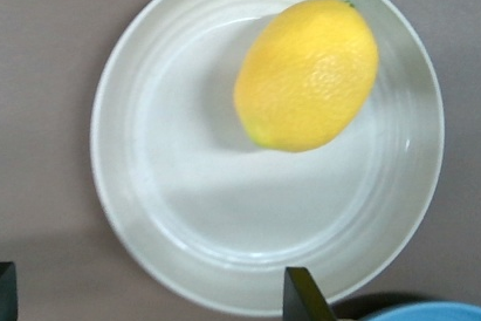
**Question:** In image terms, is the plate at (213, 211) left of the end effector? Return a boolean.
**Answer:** false

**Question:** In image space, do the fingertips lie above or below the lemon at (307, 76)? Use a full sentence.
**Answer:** The fingertips appear below the lemon at (307, 76) in the shot.

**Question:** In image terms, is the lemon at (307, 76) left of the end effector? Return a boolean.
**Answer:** false

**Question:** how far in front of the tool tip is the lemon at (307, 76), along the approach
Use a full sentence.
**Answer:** The approach-axis offset between the TCP and the lemon at (307, 76) is 4 cm.

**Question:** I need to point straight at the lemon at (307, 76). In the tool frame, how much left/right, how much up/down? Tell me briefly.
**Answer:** You'd move 7 cm right and 8 cm up.

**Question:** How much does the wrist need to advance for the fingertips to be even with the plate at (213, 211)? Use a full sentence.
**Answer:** Along the gripper's pointing direction, the plate at (213, 211) lies ahead of the fingertips by 10 cm.

